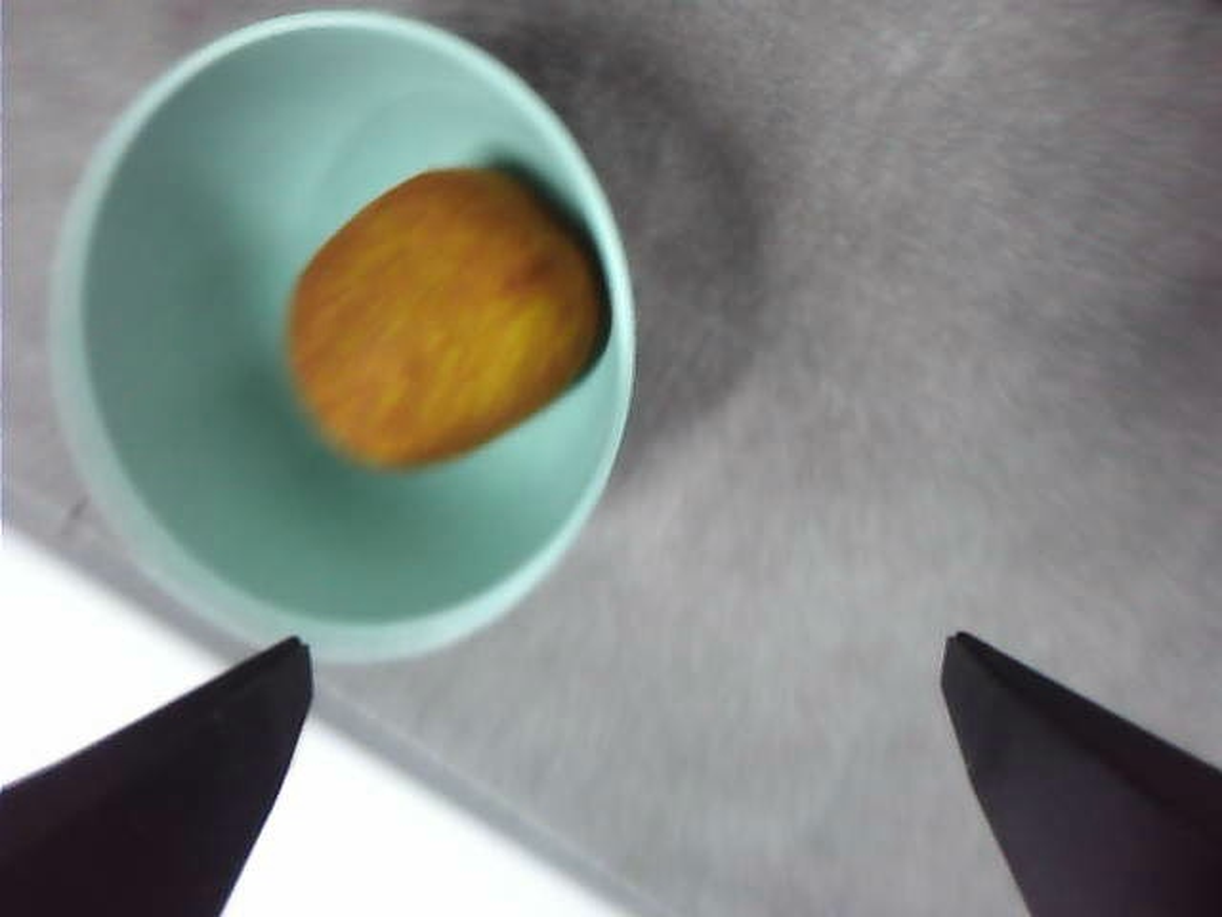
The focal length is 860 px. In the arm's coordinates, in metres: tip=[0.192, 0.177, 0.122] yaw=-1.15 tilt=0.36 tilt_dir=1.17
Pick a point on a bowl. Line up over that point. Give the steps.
Bowl: at (191, 383)
Going straight down, the gripper lands at: (722, 537)
Gap right in the picture ≈ -0.117 m
Gap up in the picture ≈ 0.037 m
Picture right, in the arm's axes = (cos(yaw), sin(yaw)) = (cos(-1.15), sin(-1.15)) = (0.408, -0.913)
Picture up, in the arm's axes = (-sin(yaw), cos(yaw)) = (0.913, 0.408)
Move = gap right × picture right + gap up × picture up = -0.117 × (0.408, -0.913) + 0.037 × (0.913, 0.408) = (-0.014, 0.122) m
New position = tip + move = (0.192, 0.177) + (-0.014, 0.122) = (0.178, 0.299) m
Length of the move = √((-0.014)² + 0.122²) = 0.123 m
Lined up already (within 0.02 m)? 0.123 ≥ 0.02, so no
